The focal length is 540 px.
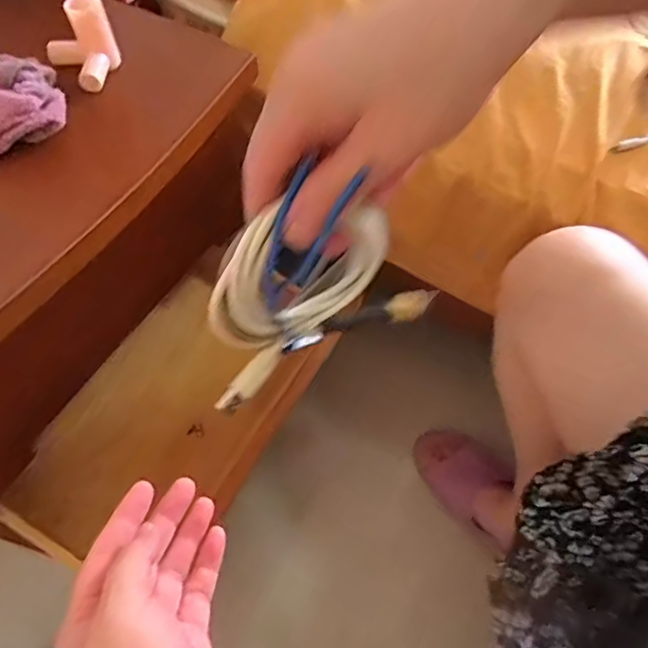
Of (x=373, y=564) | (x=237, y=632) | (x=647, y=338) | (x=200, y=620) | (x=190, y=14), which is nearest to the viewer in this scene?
(x=200, y=620)

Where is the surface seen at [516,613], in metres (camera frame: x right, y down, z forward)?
(0.147, 0.218, 0.422)

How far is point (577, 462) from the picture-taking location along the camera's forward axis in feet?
1.479

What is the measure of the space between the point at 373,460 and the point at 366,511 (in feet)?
0.247

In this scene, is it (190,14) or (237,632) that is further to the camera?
(237,632)

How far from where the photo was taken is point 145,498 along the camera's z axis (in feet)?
1.077

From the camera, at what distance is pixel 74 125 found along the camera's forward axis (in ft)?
1.455

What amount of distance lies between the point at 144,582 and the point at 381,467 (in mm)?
629

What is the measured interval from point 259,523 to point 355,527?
143 millimetres

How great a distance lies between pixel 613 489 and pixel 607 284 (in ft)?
0.549

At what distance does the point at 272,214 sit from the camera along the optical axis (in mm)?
232

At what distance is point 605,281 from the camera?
16.48 inches

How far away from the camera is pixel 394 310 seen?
309mm

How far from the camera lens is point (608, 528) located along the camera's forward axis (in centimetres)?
44.5

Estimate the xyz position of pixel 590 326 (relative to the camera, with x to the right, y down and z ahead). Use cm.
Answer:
(21.5, 0.2, 42.5)

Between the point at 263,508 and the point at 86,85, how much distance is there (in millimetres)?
611

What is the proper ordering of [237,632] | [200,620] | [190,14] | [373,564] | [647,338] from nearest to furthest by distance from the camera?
1. [200,620]
2. [647,338]
3. [190,14]
4. [237,632]
5. [373,564]

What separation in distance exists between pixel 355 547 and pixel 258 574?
145 millimetres

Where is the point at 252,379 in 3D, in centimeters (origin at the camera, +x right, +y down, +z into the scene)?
(-3.6, 2.7, 27.5)

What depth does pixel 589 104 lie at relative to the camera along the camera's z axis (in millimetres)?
478

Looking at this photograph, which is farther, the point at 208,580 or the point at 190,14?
the point at 190,14

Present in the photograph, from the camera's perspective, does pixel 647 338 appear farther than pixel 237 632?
No

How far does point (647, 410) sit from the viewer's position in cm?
41.3
